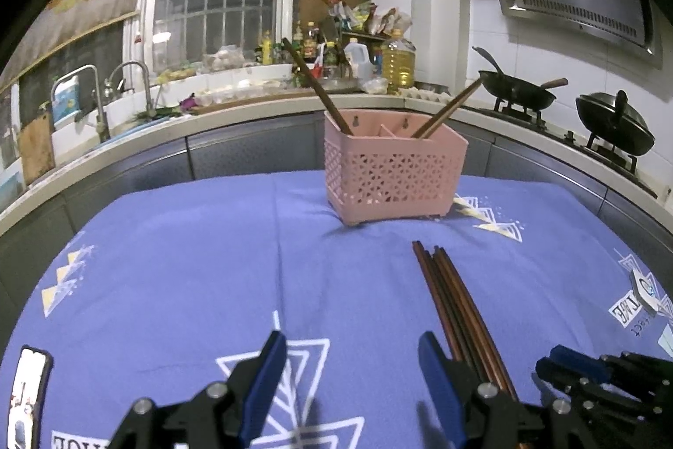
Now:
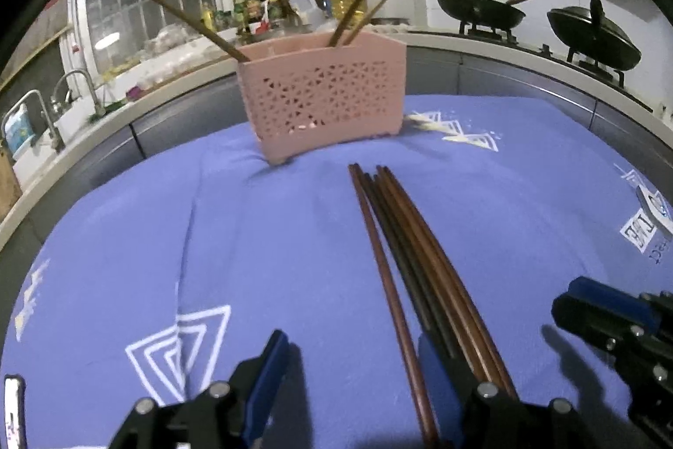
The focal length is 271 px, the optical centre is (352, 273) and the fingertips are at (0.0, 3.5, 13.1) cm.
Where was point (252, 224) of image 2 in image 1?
[338, 276]
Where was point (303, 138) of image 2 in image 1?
[376, 209]
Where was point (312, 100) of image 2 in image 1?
[391, 180]
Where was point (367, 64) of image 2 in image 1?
[437, 157]
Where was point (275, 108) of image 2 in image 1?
[362, 180]
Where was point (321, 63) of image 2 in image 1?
[405, 150]
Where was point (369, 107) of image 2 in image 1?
[430, 192]
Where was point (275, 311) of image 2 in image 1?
[364, 349]
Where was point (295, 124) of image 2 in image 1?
[373, 196]
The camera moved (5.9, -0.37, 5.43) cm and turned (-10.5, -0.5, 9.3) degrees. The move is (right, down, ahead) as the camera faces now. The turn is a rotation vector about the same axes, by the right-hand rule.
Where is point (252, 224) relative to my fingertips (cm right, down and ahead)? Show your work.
In image 1: (338, 276)
Lens distortion: too large to triangulate
Estimated depth ≈ 18.3 cm
Right of the camera ≈ -7.2 cm
Down from the camera ≈ -3.6 cm
From the fingertips = (right, down, depth) - fingertips = (-7.2, -3.6, 18.3) - (0.0, 3.5, 13.1) = (-7.2, -7.1, 5.2) cm
Between the fingers? no
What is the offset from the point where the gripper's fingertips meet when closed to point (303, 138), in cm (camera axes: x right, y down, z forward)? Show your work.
In image 1: (376, 209)
Lens distortion: too large to triangulate
Estimated depth ≈ 22.7 cm
Right of the camera ≈ -4.5 cm
Down from the camera ≈ -12.6 cm
From the fingertips = (right, down, depth) - fingertips = (-4.5, -12.6, 22.7) - (0.0, 3.5, 13.1) = (-4.5, -16.1, 9.6) cm
Between the fingers? no
